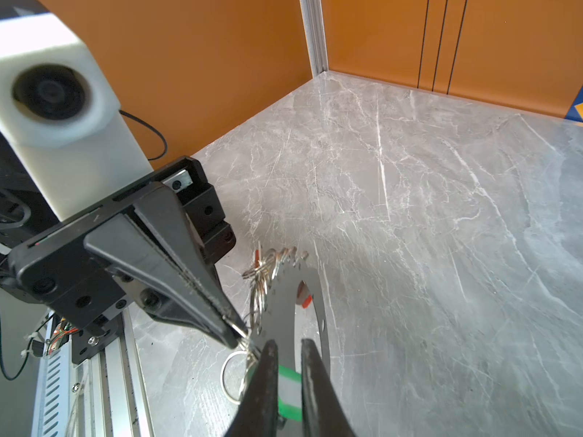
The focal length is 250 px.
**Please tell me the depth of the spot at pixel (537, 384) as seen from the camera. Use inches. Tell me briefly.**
Approximately 8.8 in.

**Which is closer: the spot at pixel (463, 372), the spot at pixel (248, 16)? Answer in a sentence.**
The spot at pixel (463, 372) is closer.

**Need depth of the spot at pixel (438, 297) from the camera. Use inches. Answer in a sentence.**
That's 11.2 in.

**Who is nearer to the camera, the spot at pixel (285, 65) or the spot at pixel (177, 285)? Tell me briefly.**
The spot at pixel (177, 285), it seems.

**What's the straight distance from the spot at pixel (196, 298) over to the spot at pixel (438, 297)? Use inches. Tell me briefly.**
Close to 11.1 in.

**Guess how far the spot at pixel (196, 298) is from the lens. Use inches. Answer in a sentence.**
The camera is 4.0 in from the spot at pixel (196, 298).

